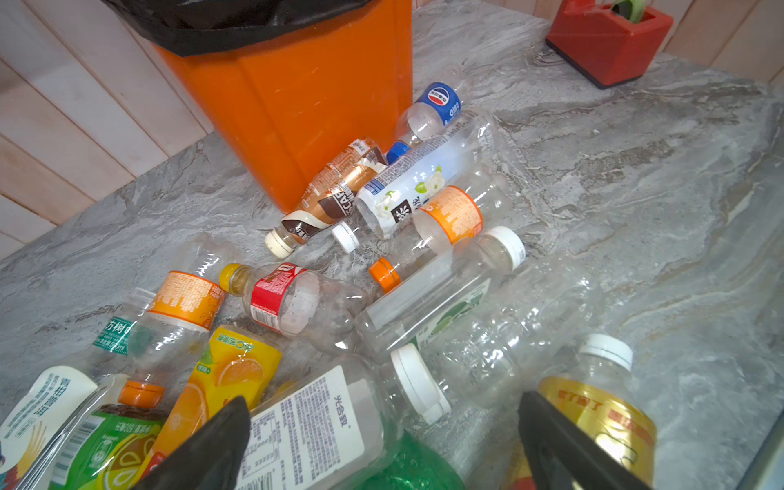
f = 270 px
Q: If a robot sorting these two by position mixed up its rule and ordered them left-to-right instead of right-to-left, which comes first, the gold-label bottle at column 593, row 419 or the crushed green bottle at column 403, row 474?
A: the crushed green bottle
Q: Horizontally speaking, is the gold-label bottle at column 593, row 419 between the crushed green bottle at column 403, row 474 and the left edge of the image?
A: no
